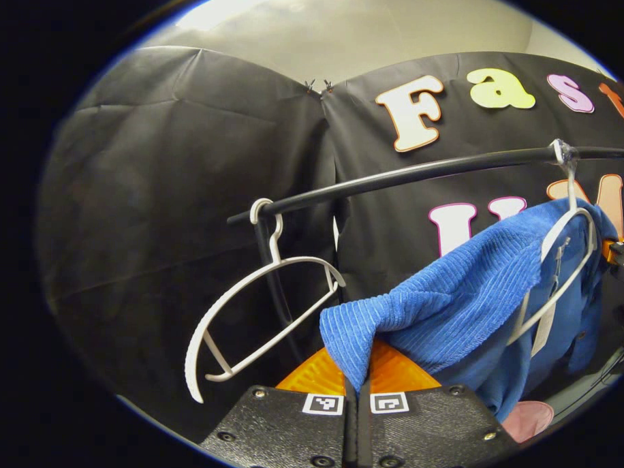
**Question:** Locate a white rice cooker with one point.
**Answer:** The camera can't see the white rice cooker from here.

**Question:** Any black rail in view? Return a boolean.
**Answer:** True

